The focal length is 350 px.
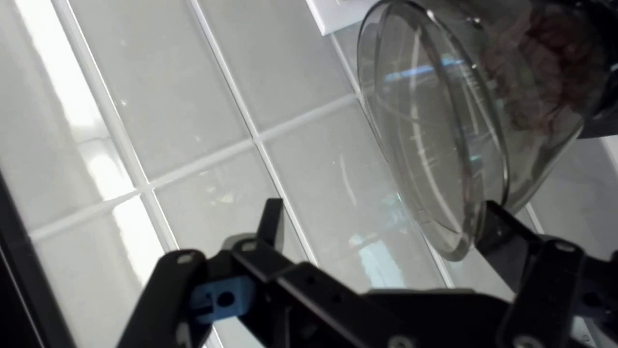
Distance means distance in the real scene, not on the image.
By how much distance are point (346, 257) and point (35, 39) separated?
325mm

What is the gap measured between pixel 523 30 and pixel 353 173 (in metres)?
0.177

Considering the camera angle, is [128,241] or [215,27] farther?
[215,27]

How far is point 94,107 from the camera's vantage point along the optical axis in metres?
0.301

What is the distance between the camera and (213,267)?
0.368 ft

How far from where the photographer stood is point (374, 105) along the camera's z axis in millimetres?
217

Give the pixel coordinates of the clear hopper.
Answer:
(526, 125)

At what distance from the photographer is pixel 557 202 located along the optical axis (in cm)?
33.5

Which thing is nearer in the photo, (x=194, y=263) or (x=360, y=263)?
(x=194, y=263)

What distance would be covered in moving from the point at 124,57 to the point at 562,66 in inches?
12.51

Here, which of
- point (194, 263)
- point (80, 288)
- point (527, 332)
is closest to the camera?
point (527, 332)

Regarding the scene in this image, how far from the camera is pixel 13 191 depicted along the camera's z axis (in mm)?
288

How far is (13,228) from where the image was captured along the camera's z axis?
278 millimetres

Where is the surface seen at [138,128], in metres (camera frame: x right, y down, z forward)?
(-0.148, -0.040, 0.304)

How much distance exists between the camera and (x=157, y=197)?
301 millimetres

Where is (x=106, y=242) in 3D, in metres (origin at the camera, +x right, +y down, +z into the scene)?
(-0.170, 0.055, 0.294)

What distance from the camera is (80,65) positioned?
0.303m

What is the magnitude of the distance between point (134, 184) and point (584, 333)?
41.7cm
